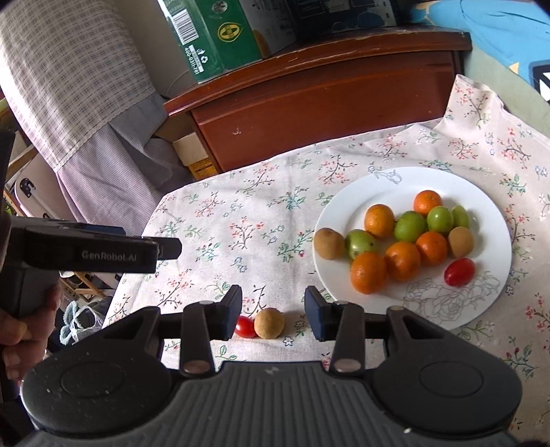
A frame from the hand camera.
Prompt: If you stood in front of the camera looking at it, would the plate @ 451,308 be on your left?
Response: yes

Prompt: If the camera swivels sideways, in which direction, left or right, is the green fruit @ 360,242 lost before it is ever centred?
Response: left

